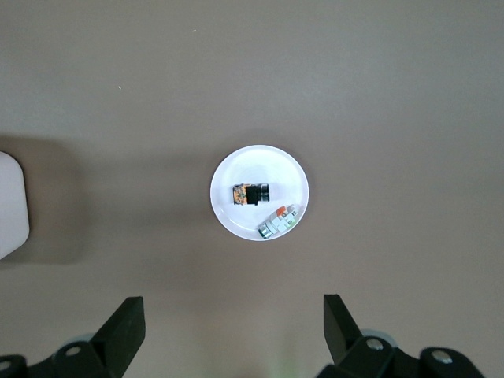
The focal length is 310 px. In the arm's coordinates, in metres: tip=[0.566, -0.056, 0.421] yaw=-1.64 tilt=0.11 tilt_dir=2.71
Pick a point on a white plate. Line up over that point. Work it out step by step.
White plate: pixel (254, 164)
Spot straight below the gripper: (254, 173)
Gap right in the image ≈ 0.000 m
Gap up in the image ≈ 0.017 m
Image right, in the arm's axes = (cos(yaw), sin(yaw)) = (cos(-1.64), sin(-1.64)) = (-0.069, -0.998)
Image up, in the arm's axes = (-sin(yaw), cos(yaw)) = (0.998, -0.069)
Move = gap right · image right + gap up · image up = 0.000 · (-0.069, -0.998) + 0.017 · (0.998, -0.069) = (0.017, -0.001) m
Goal = tip + move = (0.566, -0.056) + (0.017, -0.001) = (0.583, -0.057) m
Length of the move = √(0.017² + (-0.001)²) = 0.017 m
Lined up before moving (within 0.02 m)? 0.017 < 0.02, so yes
